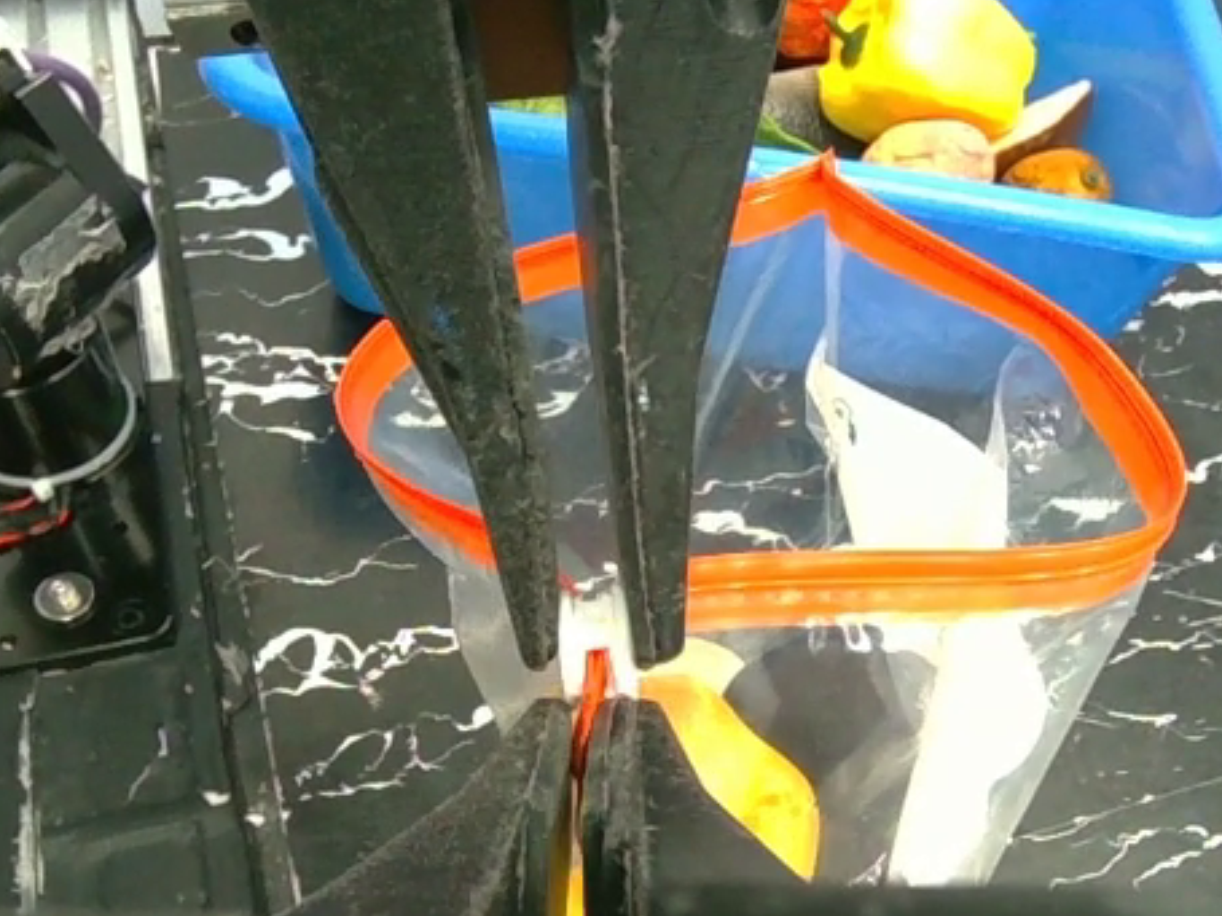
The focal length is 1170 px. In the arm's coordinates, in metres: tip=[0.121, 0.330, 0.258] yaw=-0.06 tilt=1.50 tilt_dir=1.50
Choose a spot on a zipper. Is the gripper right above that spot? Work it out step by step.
Zipper: at (909, 584)
Where the gripper would land: (584, 720)
Error right in the image ~ 0.048 m
Error up in the image ~ 0.026 m
Image right, in the arm's axes = (cos(yaw), sin(yaw)) = (cos(-0.06), sin(-0.06)) = (0.998, -0.060)
Image up, in the arm's axes = (-sin(yaw), cos(yaw)) = (0.060, 0.998)
Move = error right * image right + error up * image up = 0.048 * (0.998, -0.060) + 0.026 * (0.060, 0.998) = (0.049, 0.023) m
Target = tip + move = (0.121, 0.330) + (0.049, 0.023) = (0.170, 0.353) m
Distance to move = sqrt(0.049**2 + 0.023**2) = 0.054 m
Lined up (within 0.02 m)? 0.054 >= 0.02, so no
